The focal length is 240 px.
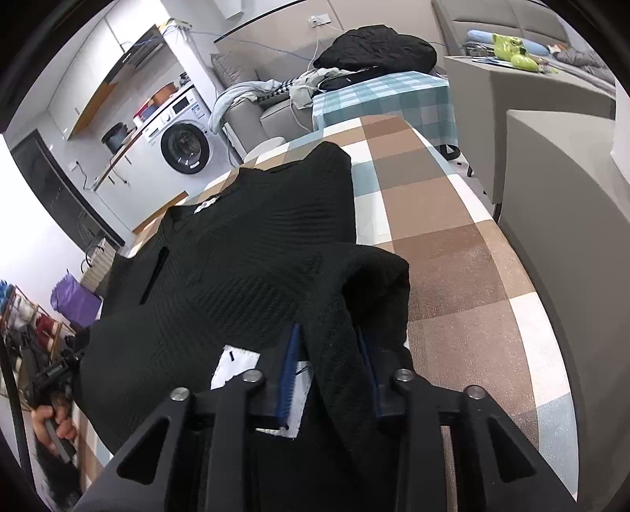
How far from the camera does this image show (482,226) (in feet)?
0.46

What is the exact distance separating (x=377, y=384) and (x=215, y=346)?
0.389ft

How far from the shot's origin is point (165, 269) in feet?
0.89

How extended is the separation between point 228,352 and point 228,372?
0.01 meters

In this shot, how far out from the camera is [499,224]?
235 mm

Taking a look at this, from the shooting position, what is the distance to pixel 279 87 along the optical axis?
130.9 centimetres

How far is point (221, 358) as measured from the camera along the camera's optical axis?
142 mm

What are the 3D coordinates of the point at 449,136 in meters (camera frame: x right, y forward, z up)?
(0.516, 0.772, 0.555)

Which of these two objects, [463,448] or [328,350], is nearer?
[463,448]

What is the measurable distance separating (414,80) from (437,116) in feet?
0.92

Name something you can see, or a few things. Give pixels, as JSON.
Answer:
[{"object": "dark jacket", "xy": [374, 47]}, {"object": "white label", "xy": [236, 364]}]

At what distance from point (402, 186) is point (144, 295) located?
13.18 inches

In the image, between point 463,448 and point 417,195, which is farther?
point 417,195

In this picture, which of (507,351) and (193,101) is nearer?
(507,351)

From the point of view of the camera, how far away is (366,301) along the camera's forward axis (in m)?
0.12

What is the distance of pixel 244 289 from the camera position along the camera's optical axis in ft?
0.52

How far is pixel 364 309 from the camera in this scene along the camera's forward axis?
4.89 inches

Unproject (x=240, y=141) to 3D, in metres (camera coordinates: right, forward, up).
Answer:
(-0.582, 1.438, 0.923)
